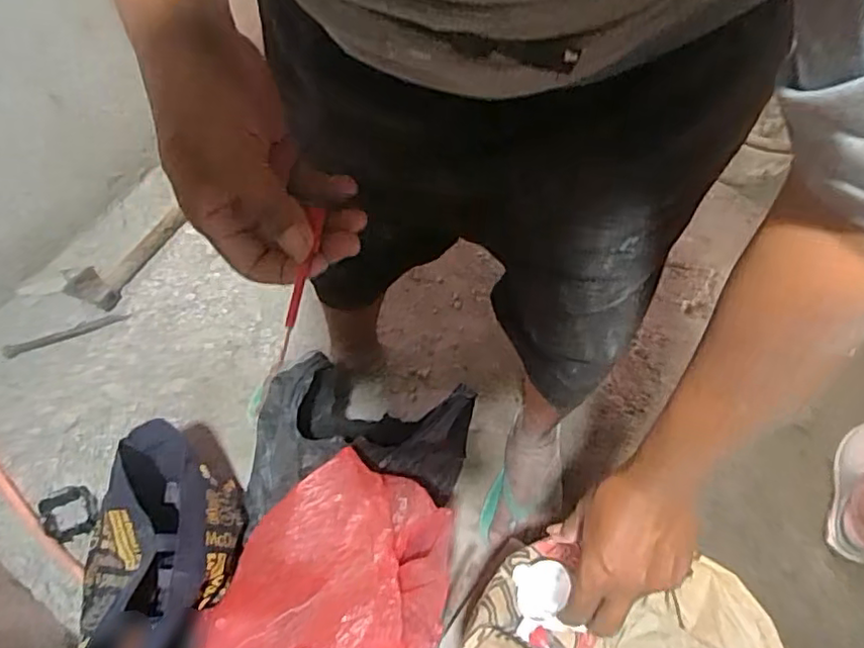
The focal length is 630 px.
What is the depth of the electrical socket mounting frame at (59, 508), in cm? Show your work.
Edges: (37, 514), (98, 514)
True size ≈ 9.9 cm
Size in the image = 98 - 37 = 61 px
Depth = focal length · true size / size in the image = 630 · 9.9 / 61 = 102.2 cm
